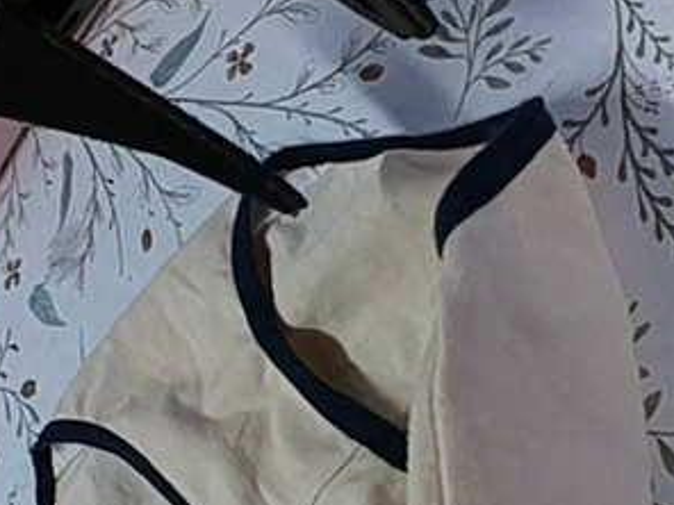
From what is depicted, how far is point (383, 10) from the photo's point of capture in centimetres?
16.8

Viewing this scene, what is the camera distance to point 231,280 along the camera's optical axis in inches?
9.02

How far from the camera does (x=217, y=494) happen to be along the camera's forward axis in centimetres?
21.4

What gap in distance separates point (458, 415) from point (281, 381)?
10.8 cm

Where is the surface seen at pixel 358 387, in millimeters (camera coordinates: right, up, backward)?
(5, -34, -196)

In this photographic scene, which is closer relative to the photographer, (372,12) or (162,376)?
(372,12)

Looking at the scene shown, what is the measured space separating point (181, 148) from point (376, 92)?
0.085 metres

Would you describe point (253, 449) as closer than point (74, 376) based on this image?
Yes

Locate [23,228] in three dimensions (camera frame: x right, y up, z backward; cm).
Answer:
(-13.7, 1.2, -32.2)

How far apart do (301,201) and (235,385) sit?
74mm

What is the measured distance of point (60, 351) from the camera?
0.932ft

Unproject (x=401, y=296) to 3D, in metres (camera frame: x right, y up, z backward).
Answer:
(0.016, -0.011, -0.194)

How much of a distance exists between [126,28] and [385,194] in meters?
0.174

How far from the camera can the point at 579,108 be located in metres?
0.185

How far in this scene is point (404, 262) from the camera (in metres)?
0.194

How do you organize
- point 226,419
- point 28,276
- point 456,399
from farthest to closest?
point 28,276 → point 226,419 → point 456,399

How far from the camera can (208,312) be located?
0.234 meters

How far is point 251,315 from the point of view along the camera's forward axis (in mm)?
218

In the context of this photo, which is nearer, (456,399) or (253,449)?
(456,399)

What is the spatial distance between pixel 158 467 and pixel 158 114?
0.404 ft

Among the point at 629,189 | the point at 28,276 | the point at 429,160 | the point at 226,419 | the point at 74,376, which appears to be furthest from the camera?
the point at 28,276

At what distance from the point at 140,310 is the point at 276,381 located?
0.067m

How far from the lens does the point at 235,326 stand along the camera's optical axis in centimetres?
22.6
